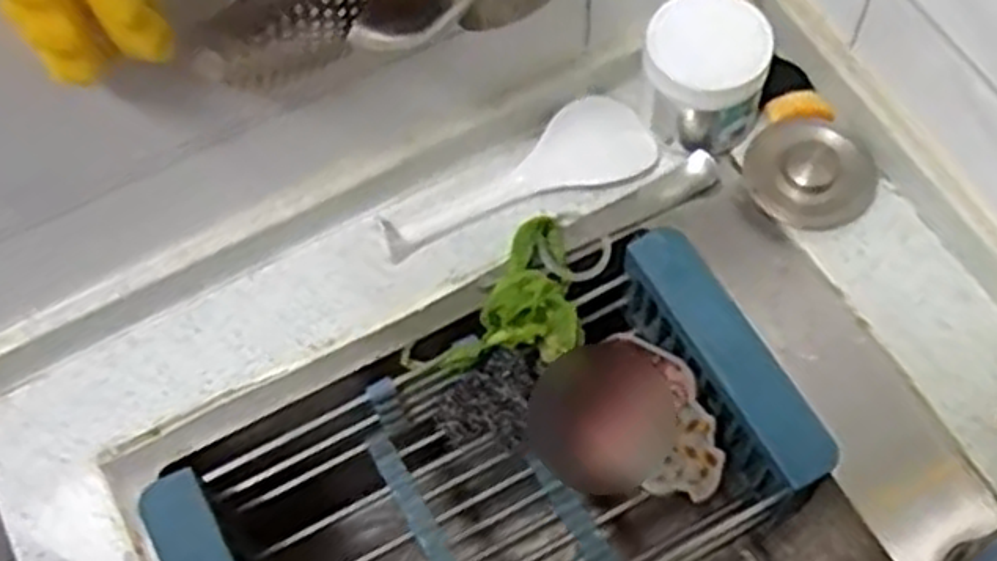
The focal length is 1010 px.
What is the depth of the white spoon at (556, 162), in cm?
67.4
